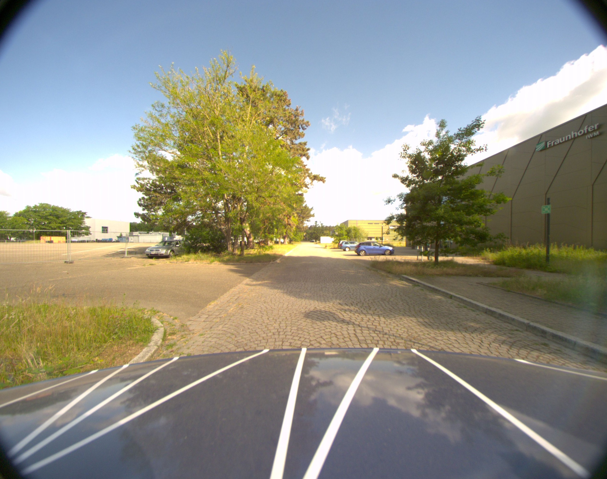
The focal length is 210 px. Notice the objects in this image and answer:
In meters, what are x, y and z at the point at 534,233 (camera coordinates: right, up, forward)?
(19.09, 0.70, 17.69)

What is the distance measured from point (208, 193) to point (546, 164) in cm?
2536

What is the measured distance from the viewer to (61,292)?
262 inches

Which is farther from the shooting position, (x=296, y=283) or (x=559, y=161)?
(x=559, y=161)

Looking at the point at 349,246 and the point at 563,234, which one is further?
the point at 349,246

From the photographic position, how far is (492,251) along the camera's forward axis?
1738cm

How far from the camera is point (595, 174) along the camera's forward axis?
13.9m

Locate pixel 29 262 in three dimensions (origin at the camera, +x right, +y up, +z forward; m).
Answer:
(-18.16, -1.37, 14.04)

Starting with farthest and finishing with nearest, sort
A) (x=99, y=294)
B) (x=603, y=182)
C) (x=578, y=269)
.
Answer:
(x=603, y=182), (x=578, y=269), (x=99, y=294)

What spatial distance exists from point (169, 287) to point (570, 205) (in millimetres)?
25513

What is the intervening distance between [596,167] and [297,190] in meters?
19.6

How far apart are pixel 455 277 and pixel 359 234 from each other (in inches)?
2812

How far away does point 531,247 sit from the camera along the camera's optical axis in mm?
14852

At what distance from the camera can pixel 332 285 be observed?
7718mm

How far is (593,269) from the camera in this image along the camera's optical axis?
9.10m

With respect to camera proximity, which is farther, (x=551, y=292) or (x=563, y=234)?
(x=563, y=234)

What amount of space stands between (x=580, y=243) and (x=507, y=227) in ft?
18.2

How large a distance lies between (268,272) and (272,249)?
1414 cm

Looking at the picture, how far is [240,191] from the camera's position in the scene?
12.4 metres

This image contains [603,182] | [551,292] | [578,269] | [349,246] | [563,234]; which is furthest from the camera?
[349,246]

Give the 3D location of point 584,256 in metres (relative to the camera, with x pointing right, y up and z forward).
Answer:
(16.22, -0.83, 12.34)

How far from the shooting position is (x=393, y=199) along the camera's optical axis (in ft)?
36.5

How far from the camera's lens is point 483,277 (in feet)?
28.1
